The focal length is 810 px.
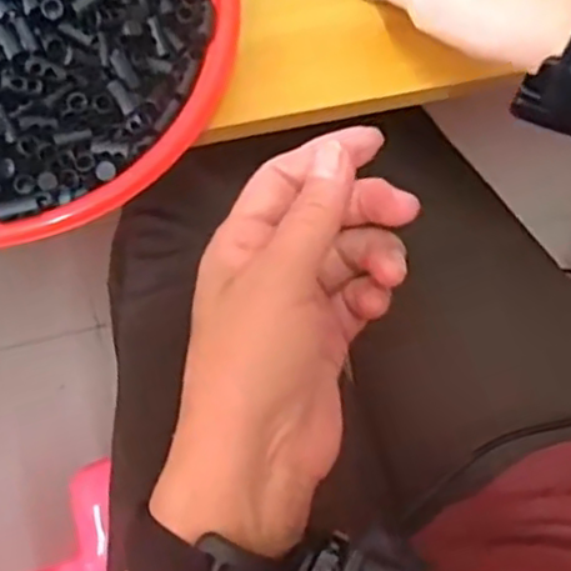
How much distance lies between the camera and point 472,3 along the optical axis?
1.146 ft

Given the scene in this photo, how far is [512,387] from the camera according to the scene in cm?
53.8

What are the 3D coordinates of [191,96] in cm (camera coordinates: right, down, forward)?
(-4.5, -9.0, 38.4)

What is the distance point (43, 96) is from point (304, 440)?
0.202 meters

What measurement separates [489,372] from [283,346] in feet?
1.028

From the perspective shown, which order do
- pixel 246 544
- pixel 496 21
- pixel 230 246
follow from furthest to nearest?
1. pixel 496 21
2. pixel 230 246
3. pixel 246 544

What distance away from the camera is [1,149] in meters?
0.351

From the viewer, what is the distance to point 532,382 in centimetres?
53.0

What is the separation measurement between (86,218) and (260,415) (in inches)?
5.59

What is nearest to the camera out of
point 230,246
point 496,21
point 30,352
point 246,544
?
point 246,544

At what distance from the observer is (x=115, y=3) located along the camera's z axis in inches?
14.78

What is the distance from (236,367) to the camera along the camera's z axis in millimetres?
264

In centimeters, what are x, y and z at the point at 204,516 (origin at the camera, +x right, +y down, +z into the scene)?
(-2.7, 7.5, 26.0)

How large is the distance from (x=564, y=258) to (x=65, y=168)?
2.375ft

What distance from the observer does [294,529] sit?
274 mm

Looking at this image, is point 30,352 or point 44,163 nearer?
point 44,163

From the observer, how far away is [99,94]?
1.220 feet

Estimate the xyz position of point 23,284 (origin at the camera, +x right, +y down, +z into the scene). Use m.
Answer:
(-0.297, -0.001, 0.890)

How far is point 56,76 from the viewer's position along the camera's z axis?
36.1cm

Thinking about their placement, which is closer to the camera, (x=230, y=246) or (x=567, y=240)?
(x=230, y=246)

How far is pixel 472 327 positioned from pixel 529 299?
42 mm

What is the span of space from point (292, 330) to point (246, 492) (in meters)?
0.055
